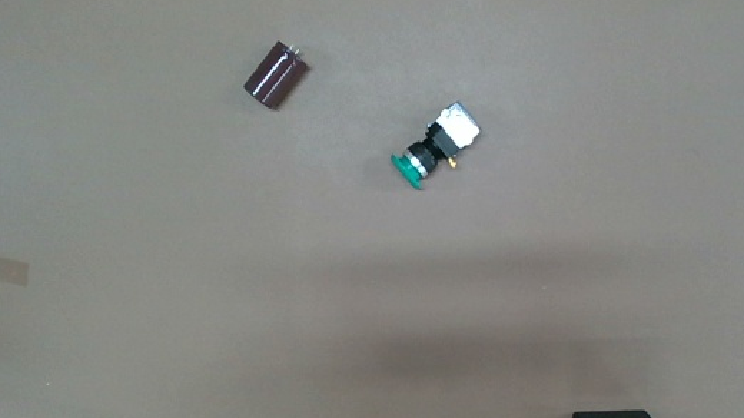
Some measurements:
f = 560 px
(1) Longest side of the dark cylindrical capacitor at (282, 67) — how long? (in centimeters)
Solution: 5.4 centimeters
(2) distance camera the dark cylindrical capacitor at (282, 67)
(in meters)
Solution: 0.473 meters
